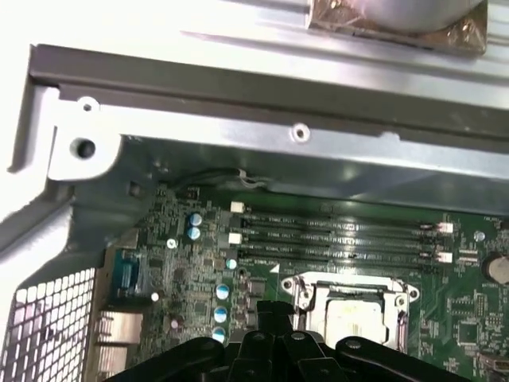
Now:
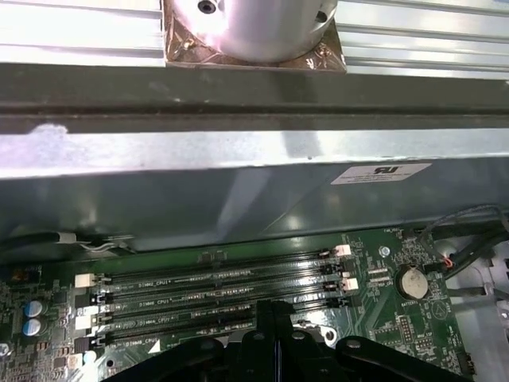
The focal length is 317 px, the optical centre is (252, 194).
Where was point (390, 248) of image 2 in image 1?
[485, 235]
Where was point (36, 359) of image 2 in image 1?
[192, 256]
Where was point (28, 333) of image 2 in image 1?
[191, 236]
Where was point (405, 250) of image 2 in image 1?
[499, 239]
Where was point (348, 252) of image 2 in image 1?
[450, 230]
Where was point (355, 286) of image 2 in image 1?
[448, 260]
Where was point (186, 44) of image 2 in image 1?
[333, 4]
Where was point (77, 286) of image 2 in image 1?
[232, 210]
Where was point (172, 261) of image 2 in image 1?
[298, 205]
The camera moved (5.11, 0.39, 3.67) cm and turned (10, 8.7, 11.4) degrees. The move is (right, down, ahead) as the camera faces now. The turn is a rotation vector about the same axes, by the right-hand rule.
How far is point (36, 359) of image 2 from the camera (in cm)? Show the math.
In image 1: (192, 256)
Lens distortion: small
Corrected for the turn = (192, 256) rotated by (-10, -8.7, -11.4) degrees = (156, 337)
Shift in x = 156 - 36 = 120 px
Pixels from centre = 156 - 252 = -96 px
Depth = (focal length · move right - pixels from centre · move ahead) / shift = (317 · 5.11 - (-96) · 3.67) / 120 = (1619.87 - (-352.32)) / 120 = 1972.19 / 120 = 16.4 cm
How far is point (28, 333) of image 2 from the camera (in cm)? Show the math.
In image 1: (191, 236)
Lens distortion: small
Corrected for the turn = (191, 236) rotated by (-10, -8.7, -11.4) degrees = (152, 314)
Shift in x = 152 - 28 = 124 px
Pixels from centre = 152 - 252 = -100 px
Depth = (focal length · move right - pixels from centre · move ahead) / shift = (317 · 5.11 - (-100) · 3.67) / 124 = (1619.87 - (-367)) / 124 = 1986.87 / 124 = 16.0 cm
